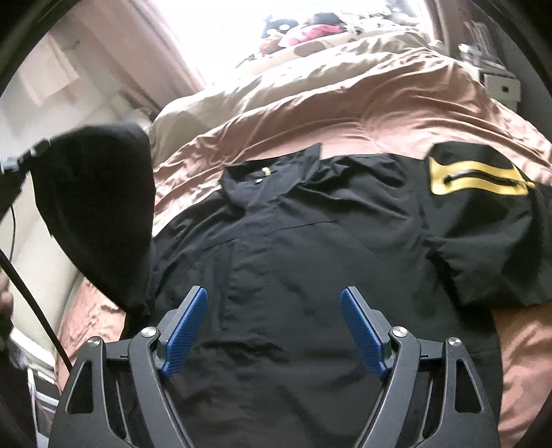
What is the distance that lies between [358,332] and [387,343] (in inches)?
0.86

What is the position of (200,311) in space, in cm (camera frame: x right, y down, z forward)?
(-3.6, 4.0, 9.8)

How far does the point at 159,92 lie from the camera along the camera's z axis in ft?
3.556

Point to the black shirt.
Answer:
[311,258]

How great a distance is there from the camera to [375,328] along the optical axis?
0.232ft

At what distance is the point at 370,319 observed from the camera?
0.077 metres

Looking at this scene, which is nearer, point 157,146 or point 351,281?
point 351,281

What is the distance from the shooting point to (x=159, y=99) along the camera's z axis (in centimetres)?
112.7

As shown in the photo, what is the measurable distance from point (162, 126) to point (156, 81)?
0.571m

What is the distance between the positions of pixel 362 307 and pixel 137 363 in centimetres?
9.1

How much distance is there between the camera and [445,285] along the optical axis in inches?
6.81

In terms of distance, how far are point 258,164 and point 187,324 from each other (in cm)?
44.3

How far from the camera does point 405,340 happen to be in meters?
0.061

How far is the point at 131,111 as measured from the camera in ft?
3.675

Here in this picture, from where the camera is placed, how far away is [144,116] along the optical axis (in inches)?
41.45

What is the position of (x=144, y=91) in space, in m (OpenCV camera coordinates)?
(-0.892, -0.956, 1.061)

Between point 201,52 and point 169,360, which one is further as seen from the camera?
point 201,52

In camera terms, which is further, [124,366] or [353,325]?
[353,325]
